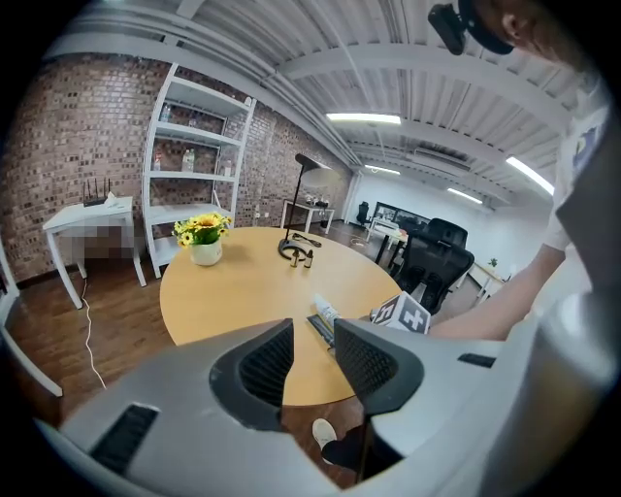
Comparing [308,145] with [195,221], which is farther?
[308,145]

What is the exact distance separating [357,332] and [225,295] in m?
0.413

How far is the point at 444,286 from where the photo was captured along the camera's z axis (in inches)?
35.58

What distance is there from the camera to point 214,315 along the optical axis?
0.298 meters

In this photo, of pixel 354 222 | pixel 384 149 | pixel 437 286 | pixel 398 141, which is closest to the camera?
pixel 437 286

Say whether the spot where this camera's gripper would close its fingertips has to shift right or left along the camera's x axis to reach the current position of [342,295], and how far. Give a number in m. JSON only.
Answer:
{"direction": "right", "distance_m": 0.096}

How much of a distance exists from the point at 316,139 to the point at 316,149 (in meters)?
0.257

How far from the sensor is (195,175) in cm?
113.5

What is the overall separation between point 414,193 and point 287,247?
5692mm

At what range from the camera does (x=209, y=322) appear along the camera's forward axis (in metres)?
0.276

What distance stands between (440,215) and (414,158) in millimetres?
2539

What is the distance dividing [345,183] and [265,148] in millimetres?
4184

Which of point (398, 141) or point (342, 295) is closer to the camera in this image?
point (342, 295)

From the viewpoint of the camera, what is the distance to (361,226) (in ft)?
18.855

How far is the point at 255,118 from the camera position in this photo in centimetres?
189.0

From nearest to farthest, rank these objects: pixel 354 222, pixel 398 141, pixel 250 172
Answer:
pixel 250 172, pixel 398 141, pixel 354 222

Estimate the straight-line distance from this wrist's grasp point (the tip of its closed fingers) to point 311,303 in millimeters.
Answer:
353

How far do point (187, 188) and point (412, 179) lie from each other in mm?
6317

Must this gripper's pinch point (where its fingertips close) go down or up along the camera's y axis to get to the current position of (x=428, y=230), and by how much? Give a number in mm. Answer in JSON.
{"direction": "up", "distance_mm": 154}

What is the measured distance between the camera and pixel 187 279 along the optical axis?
371 mm

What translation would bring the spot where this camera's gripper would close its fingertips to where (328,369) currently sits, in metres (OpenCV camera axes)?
(0.024, 0.212, 0.142)

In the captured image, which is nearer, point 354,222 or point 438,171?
point 438,171

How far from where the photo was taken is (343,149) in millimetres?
4065

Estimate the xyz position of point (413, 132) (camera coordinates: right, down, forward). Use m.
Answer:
(1.915, -2.120, 2.056)

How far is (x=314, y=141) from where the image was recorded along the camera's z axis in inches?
128.95

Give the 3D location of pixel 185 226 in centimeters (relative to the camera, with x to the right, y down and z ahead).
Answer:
(-41.0, -5.4, 38.3)

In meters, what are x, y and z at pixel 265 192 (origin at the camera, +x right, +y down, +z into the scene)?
(-0.946, -1.008, 2.733)
